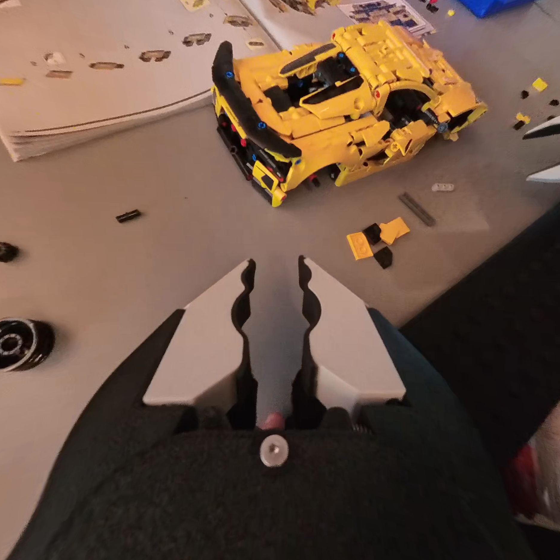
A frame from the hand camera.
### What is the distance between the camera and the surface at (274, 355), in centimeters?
17.2 centimeters

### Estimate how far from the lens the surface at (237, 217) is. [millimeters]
201 millimeters

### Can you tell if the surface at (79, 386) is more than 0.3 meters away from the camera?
nope

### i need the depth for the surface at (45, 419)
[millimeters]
139 millimeters

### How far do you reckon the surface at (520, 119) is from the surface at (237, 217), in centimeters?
39.6 centimeters

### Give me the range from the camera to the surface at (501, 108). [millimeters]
316 millimeters

